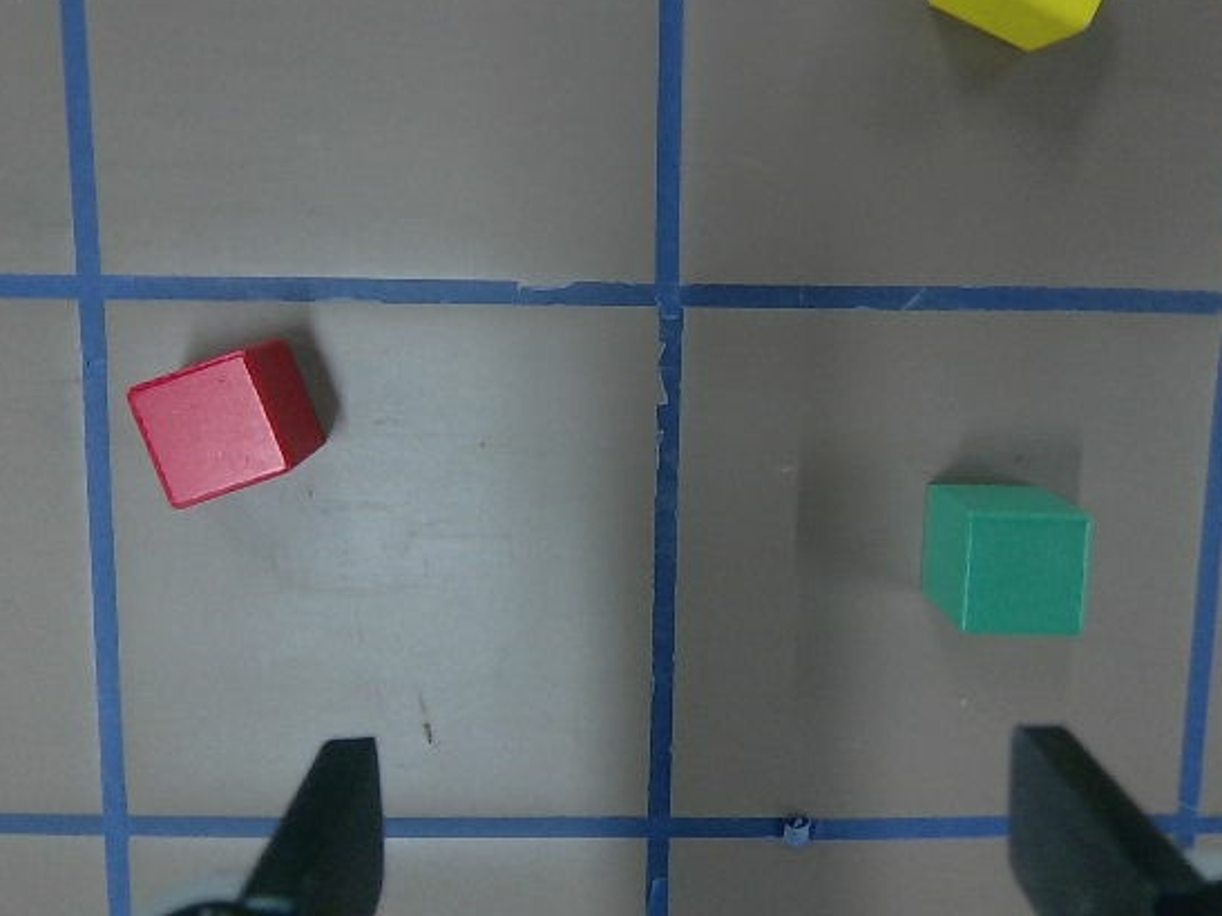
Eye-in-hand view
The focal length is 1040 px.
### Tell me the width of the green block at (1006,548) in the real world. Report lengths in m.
Approx. 0.06 m.

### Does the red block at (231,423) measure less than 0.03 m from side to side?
No.

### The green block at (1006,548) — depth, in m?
Approx. 0.40 m.

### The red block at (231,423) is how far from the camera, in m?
Approx. 0.38 m.

